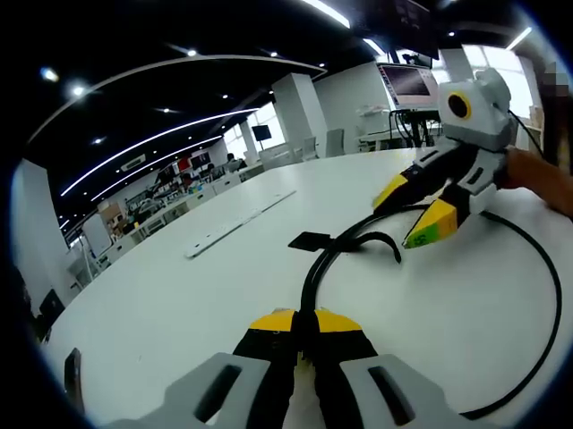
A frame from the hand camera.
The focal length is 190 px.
Input: How far away does the surface at (259, 138) sit from the point where this was shot?
Output: Looks like 134.6 inches.
Input: How far away does the surface at (320, 180) sit from the point where this was shot?
Output: Looks like 19.4 inches.
Input: How far away does the surface at (267, 336) sit from the point where this was shot?
Output: Looks like 2.7 inches.
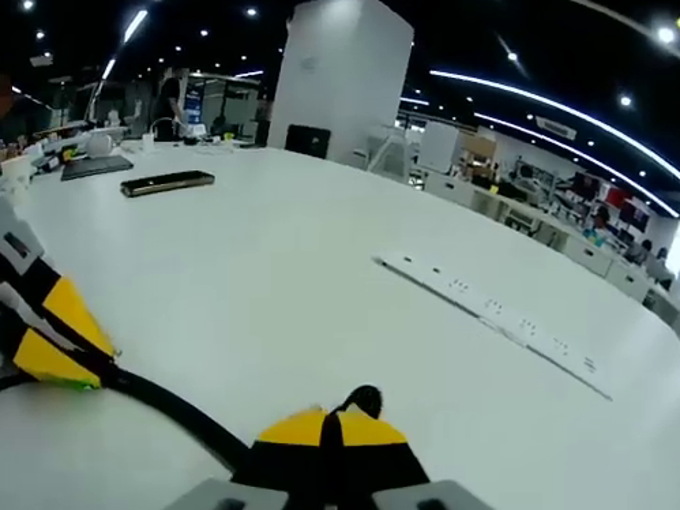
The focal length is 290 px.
Input: How far away does the surface at (447, 62) sit from the point where this was shot?
Output: Looks like 139.7 inches.
Input: How far away does the surface at (221, 85) sit from the point where this was shot?
Output: Looks like 181.0 inches.
Input: How far away does the surface at (236, 434) sit from the point where this was shot?
Output: Looks like 4.0 inches.
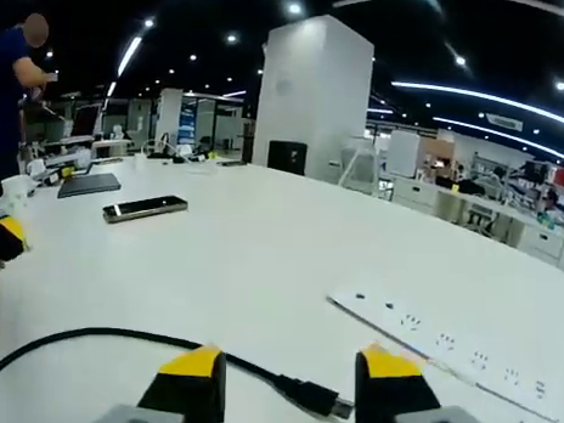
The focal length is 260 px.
Input: How far away does the surface at (209, 224) sit from the point where this was shot?
Output: Looks like 16.4 inches.
Input: How far away does the surface at (303, 112) sit from the point where this was shot?
Output: Looks like 102.0 inches.
Input: How far away does the surface at (247, 336) sit from the point where this was shot?
Output: Looks like 7.3 inches.
